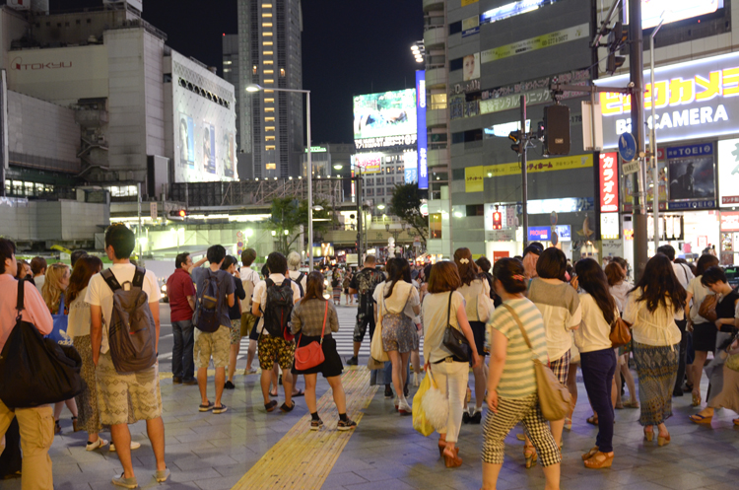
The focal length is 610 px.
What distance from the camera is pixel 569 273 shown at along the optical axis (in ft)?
31.2

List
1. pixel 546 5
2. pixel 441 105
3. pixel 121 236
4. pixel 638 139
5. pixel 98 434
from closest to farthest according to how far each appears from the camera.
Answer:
pixel 121 236 < pixel 98 434 < pixel 638 139 < pixel 546 5 < pixel 441 105

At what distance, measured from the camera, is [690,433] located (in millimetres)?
6523

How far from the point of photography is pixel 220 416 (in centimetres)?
764

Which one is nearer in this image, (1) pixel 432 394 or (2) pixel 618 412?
(1) pixel 432 394

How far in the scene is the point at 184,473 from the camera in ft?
18.1

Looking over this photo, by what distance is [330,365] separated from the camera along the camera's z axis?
6.76 m

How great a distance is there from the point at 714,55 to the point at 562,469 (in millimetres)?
30881

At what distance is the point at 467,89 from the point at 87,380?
44669 millimetres

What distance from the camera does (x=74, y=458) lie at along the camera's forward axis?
6.01 m

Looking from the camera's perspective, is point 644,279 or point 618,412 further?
point 618,412

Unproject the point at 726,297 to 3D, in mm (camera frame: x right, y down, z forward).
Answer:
(4080, 597, 7008)

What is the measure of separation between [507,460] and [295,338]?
9.95ft

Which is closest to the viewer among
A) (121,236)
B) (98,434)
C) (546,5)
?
(121,236)

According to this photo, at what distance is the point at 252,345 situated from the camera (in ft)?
34.0

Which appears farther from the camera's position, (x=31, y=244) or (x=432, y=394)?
(x=31, y=244)

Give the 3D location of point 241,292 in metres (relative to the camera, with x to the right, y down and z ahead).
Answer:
(-1.88, 0.70, 9.03)

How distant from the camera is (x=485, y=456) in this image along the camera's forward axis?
4402 mm

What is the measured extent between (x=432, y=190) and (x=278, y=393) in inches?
2082

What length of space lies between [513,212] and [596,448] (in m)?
38.9

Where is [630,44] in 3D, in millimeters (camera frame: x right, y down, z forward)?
(4085, -3135, 9617)

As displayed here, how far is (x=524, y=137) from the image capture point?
19.0m

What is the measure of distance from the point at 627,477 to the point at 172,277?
7095 millimetres
